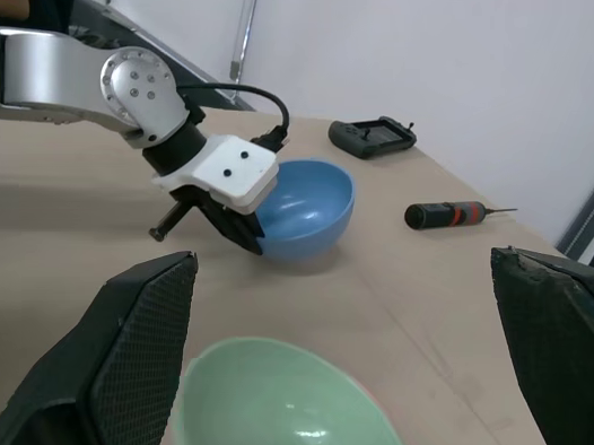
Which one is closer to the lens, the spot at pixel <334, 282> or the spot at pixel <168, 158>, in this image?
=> The spot at pixel <168, 158>
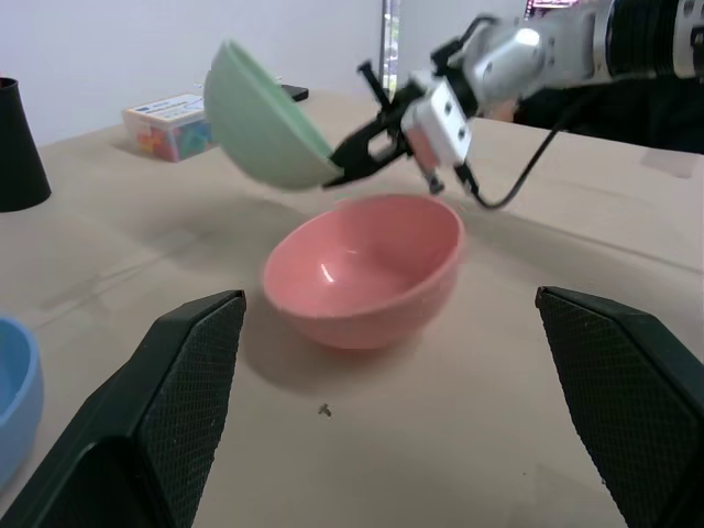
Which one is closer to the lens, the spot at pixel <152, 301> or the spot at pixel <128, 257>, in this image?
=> The spot at pixel <152, 301>
